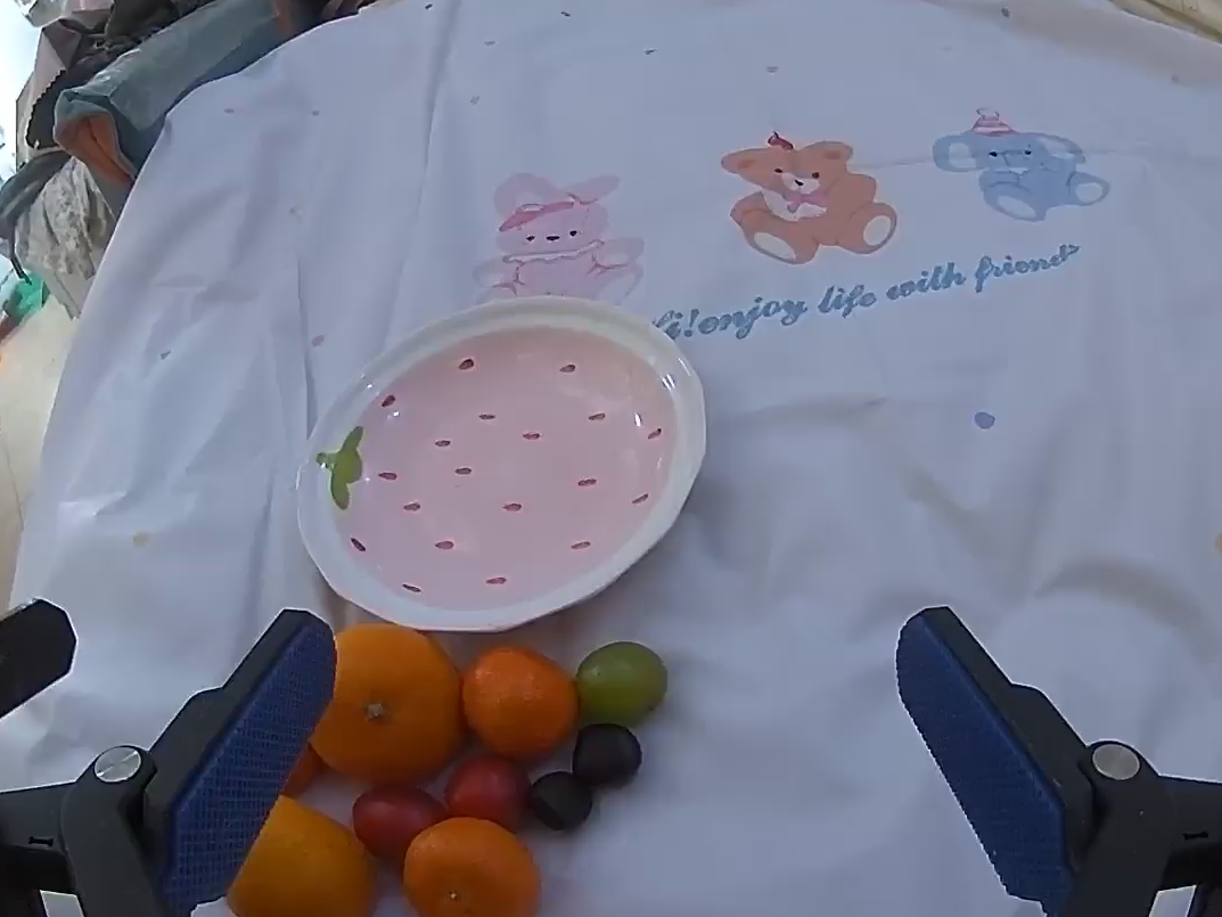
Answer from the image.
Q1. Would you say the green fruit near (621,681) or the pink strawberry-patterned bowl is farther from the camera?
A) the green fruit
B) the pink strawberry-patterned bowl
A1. B

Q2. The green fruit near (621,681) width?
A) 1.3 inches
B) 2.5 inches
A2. A

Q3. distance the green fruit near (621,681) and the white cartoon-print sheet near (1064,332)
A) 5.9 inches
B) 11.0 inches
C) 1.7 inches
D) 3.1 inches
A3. B

